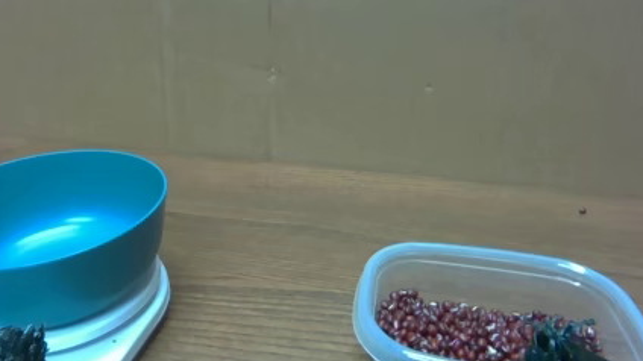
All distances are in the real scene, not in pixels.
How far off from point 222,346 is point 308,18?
387 millimetres

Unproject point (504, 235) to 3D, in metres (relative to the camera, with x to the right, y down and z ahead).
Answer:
(0.182, 0.055, 0.506)

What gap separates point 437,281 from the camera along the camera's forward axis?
1.131 feet

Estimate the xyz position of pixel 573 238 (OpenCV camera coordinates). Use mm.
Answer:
(251, 58, 508)

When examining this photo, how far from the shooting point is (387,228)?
513 millimetres

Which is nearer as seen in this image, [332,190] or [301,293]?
[301,293]

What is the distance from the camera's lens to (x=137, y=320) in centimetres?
33.7

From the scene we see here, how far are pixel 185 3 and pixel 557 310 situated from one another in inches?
20.20

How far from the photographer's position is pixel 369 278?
0.308 metres

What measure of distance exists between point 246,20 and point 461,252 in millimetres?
393

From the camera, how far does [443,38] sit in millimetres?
559

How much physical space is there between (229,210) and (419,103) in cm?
25.5

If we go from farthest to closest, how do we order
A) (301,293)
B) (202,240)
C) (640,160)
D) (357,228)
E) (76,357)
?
(640,160) → (357,228) → (202,240) → (301,293) → (76,357)

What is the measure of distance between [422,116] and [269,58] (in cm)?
19.9

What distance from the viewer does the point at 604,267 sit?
46.2 centimetres

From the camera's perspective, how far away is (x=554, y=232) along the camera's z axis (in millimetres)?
516

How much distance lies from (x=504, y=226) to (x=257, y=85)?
0.332 m

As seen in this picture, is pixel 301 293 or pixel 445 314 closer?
pixel 445 314

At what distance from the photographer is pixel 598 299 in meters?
0.314

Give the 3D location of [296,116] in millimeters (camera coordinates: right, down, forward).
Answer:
(-33, -82, 625)

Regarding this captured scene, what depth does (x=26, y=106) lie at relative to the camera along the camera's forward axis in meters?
0.690

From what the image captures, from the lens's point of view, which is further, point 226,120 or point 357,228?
point 226,120

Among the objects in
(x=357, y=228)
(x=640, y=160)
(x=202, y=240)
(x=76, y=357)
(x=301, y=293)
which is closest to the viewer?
(x=76, y=357)
